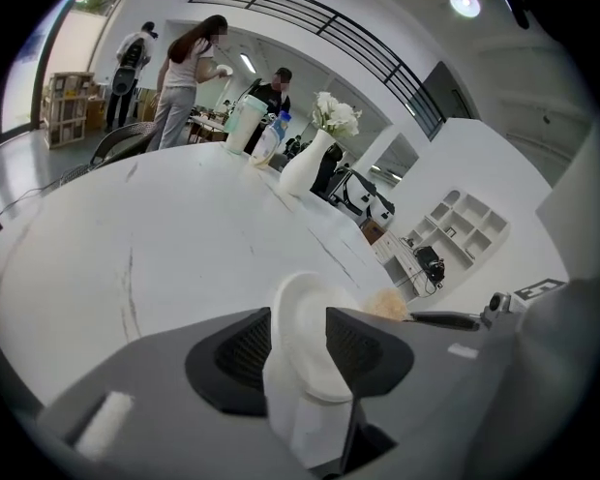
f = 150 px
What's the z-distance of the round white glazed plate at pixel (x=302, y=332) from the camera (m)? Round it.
0.14 m.
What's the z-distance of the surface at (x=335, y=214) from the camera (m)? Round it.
0.59 m.
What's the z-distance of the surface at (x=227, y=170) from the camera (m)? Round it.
0.31 m.
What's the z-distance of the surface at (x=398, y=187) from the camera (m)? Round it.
2.64 m.
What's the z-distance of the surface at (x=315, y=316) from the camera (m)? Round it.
0.16 m.
